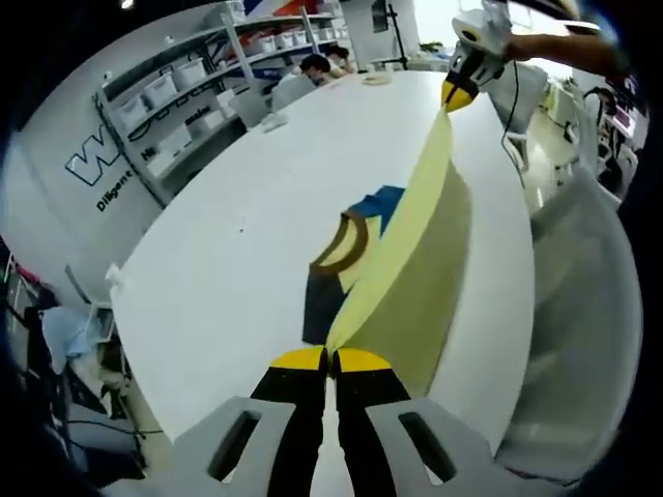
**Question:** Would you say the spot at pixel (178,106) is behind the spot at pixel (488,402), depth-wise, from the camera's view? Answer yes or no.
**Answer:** Yes

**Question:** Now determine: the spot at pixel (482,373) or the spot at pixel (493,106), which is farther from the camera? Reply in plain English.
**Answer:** The spot at pixel (493,106) is deeper.

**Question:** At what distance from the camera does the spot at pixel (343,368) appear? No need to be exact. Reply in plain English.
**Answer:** Looks like 86 mm.

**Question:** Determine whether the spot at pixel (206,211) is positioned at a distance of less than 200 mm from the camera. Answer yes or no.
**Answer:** No

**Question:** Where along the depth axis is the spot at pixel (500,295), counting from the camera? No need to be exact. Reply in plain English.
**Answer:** Around 251 mm.

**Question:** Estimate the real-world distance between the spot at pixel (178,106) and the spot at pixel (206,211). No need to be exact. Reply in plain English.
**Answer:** approx 2317 mm

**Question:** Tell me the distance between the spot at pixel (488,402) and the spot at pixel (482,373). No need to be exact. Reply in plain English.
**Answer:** Around 44 mm.

